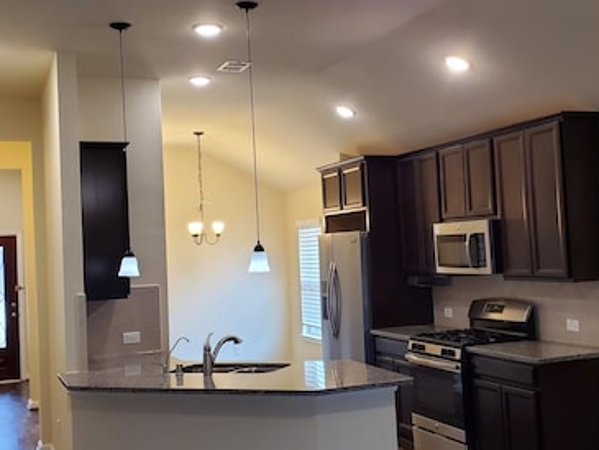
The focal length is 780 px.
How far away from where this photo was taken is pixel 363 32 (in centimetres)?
481

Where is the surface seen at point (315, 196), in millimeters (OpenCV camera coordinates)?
(193, -330, 8924)

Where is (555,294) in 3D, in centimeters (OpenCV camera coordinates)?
(178, 48, 531)

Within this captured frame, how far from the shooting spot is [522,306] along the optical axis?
5.58 m

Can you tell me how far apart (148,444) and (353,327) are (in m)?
2.70

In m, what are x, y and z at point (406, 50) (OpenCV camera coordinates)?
(0.71, -1.16, 5.10)

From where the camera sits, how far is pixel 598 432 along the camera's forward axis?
4720 millimetres

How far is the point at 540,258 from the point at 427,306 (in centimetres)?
193

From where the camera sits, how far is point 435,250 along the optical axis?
6120 mm

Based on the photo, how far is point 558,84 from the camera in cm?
467

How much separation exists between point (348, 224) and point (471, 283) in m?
1.43

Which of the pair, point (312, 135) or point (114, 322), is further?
point (312, 135)

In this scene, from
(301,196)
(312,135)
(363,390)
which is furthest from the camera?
(301,196)

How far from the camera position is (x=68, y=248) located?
4.99m

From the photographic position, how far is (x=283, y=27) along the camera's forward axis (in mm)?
4674

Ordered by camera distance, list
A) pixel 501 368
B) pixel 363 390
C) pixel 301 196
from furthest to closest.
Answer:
pixel 301 196, pixel 501 368, pixel 363 390

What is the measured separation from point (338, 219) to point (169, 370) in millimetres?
3007

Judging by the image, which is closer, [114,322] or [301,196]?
[114,322]

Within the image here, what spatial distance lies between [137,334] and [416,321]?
2463 mm

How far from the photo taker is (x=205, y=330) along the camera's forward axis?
9.58 m

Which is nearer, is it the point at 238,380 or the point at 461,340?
the point at 238,380

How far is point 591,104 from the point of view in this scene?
4.72 meters

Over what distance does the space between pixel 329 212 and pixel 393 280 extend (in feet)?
3.69
